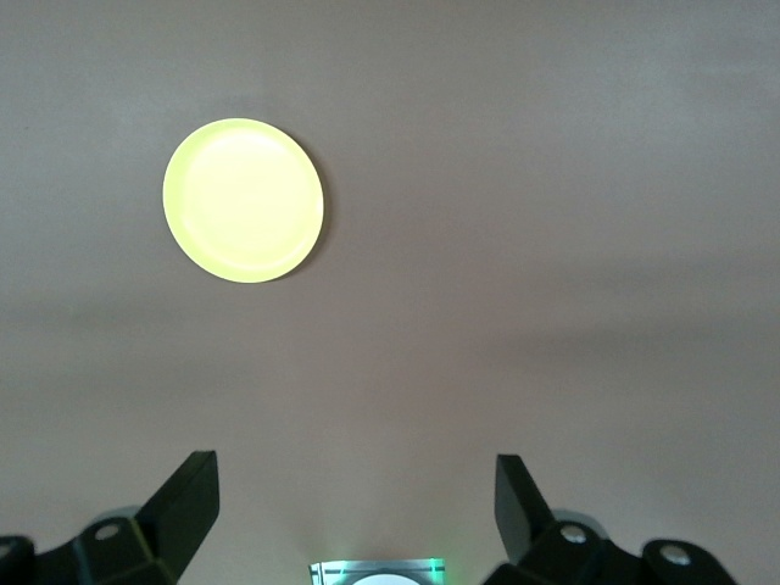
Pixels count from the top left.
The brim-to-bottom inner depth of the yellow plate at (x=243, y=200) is 1.0 centimeters.
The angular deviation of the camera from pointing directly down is 15°.
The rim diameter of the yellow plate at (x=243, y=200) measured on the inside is 16.9 centimeters.
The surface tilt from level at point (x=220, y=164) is 3°.
